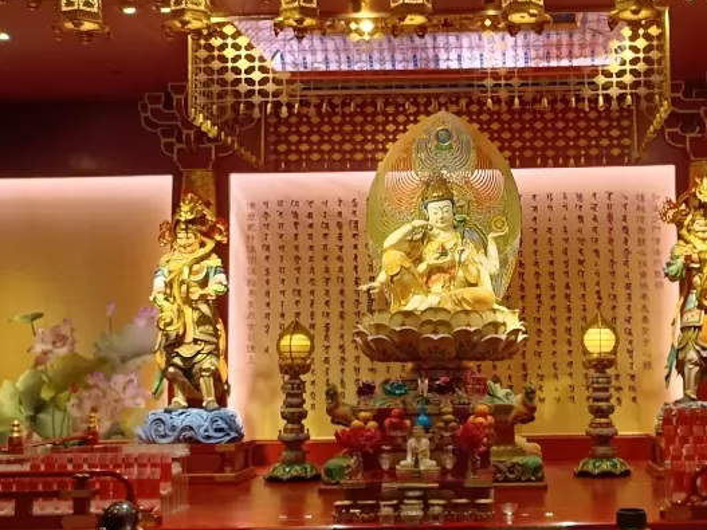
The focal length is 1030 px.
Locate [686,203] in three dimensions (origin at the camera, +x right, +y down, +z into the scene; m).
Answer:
(2.21, -0.41, 6.67)

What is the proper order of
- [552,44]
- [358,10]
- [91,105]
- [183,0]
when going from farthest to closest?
[91,105] → [552,44] → [358,10] → [183,0]

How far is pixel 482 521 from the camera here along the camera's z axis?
14.7 feet

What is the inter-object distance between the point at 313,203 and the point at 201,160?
2.86 feet

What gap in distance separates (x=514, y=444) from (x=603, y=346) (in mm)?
838

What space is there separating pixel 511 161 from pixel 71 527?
165 inches

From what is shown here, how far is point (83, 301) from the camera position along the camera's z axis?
8110mm

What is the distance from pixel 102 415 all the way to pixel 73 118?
7.36ft

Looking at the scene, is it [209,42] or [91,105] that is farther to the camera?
[91,105]

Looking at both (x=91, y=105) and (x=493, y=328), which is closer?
(x=493, y=328)

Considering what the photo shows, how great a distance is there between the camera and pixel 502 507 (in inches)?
191

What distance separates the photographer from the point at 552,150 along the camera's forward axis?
7397 mm

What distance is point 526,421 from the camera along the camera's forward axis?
6.10 metres

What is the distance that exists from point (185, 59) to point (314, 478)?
9.46 ft

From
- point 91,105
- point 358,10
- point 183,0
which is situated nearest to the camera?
point 183,0

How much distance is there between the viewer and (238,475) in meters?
6.47

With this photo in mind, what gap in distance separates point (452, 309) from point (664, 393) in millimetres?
2126

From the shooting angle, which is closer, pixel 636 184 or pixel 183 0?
pixel 183 0

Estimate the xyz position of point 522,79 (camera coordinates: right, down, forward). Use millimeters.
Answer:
(1120, -1231, 6766)

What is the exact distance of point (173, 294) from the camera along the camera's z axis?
23.0 feet

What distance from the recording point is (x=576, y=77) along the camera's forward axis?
21.7 feet

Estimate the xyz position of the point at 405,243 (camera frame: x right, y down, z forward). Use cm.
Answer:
(34, -14, 663)

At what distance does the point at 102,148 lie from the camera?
26.5ft
